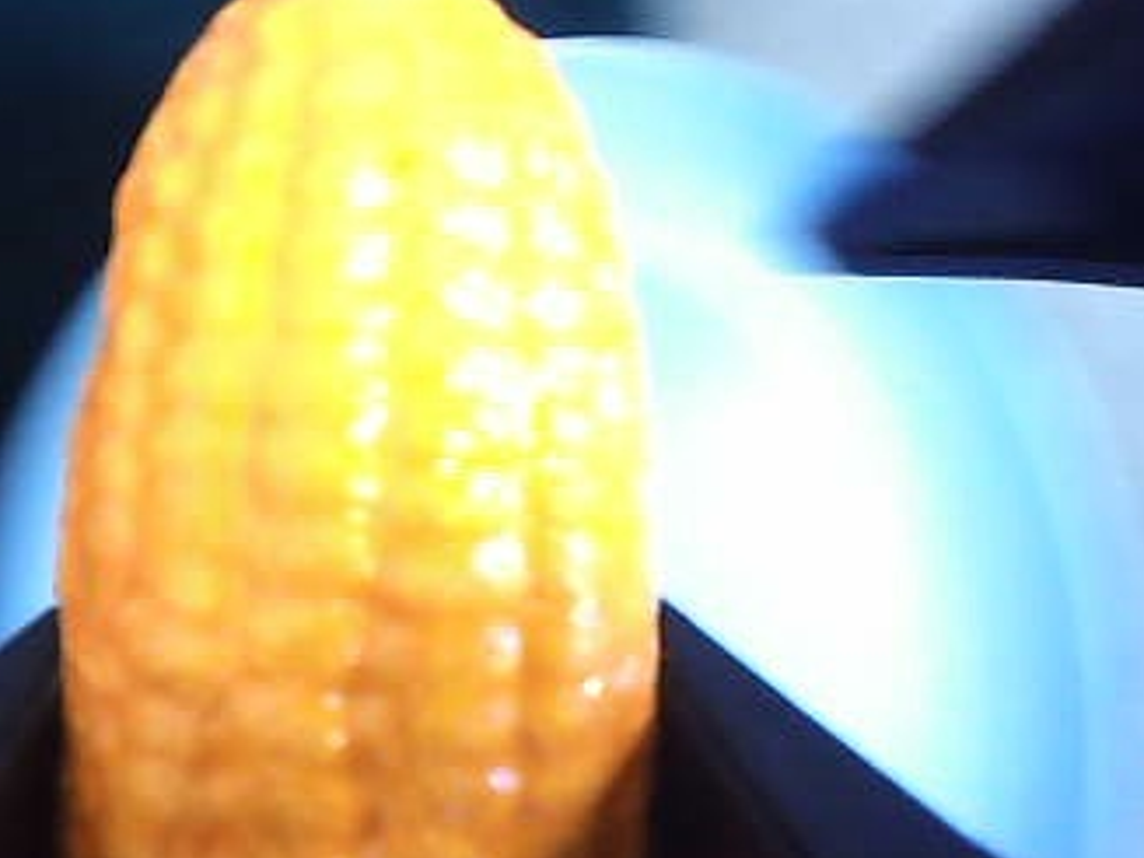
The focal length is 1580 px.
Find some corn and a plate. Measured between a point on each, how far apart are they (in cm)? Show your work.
Corn: pixel (365, 579), depth ≈ 8.6 cm
Plate: pixel (890, 544), depth ≈ 36.5 cm
Offset in the image plane ≈ 13.0 cm
Depth offset = 36.5 − 8.6 = 27.9 cm
Distance = √(offset in the image plane² + depth offset²) = √(13.0² + 27.9²) = 30.8 cm
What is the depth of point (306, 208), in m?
0.093
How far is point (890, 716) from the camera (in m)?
0.352
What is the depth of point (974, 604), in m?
0.373
